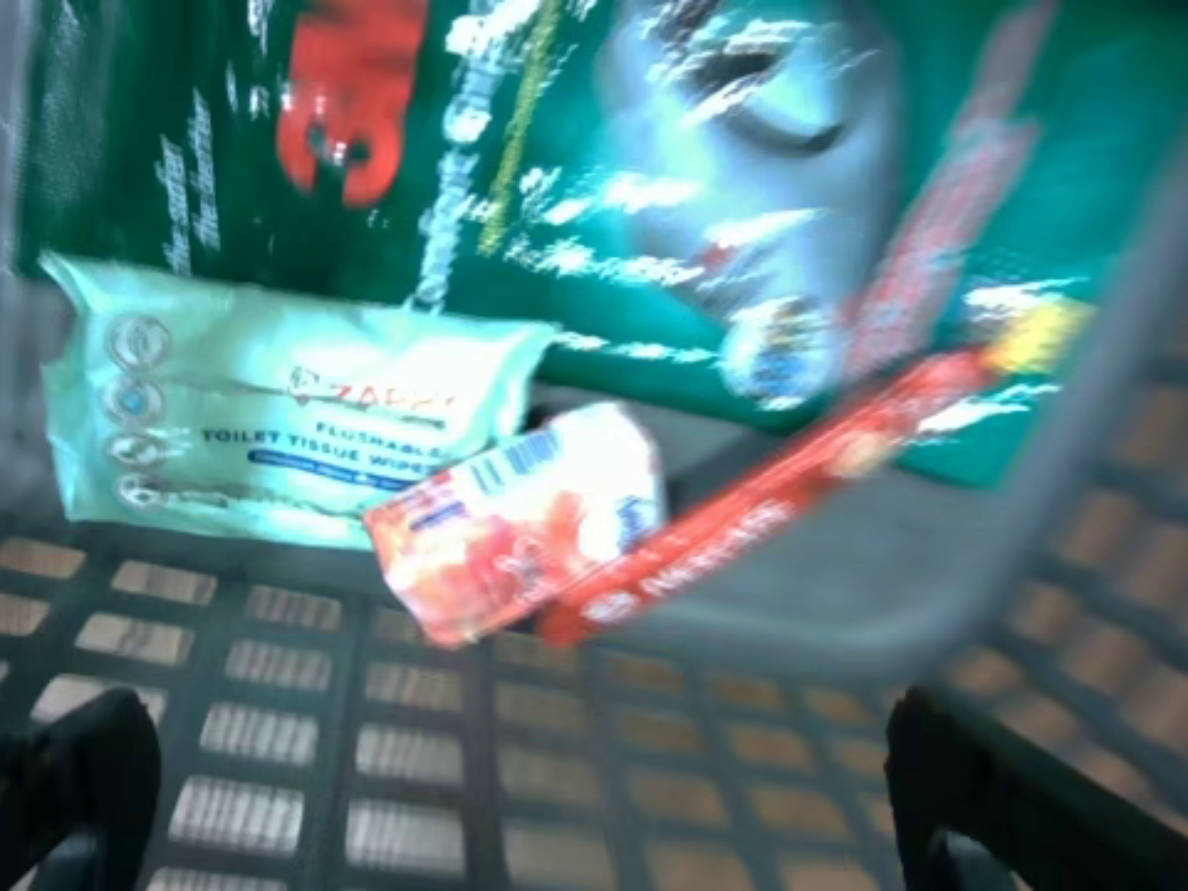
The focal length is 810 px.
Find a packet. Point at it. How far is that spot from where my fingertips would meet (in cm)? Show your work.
Where the fingertips would meet: at (520, 731), depth ≈ 9.5 cm
Packet: at (258, 407), depth ≈ 20.3 cm
Forward = object depth - fingertip depth = 20.3 - 9.5 = 10.8 cm
Right of the fingertips ≈ -6.7 cm
Down from the fingertips ≈ -4.4 cm
Straight-line distance = √(forward² + right² + down²) = √(10.8² + (-6.7)² + (-4.4)²) = 13.4 cm
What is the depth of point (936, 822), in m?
0.08
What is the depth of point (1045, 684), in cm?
24.5
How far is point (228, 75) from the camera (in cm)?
19.3
